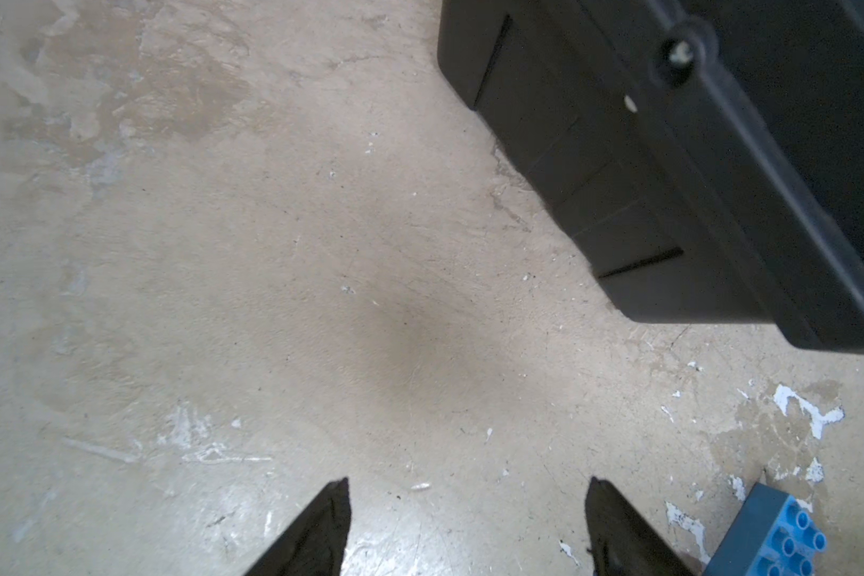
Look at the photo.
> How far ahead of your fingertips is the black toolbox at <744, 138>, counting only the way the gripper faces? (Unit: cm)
3.4 centimeters
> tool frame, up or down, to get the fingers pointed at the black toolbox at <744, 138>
up
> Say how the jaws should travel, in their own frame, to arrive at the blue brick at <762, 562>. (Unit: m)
right 0.151 meters / down 0.111 meters / forward 0.047 meters
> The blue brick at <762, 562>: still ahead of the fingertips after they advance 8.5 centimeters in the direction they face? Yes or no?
no
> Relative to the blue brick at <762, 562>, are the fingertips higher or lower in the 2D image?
higher
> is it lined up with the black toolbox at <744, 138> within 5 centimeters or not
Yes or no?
no
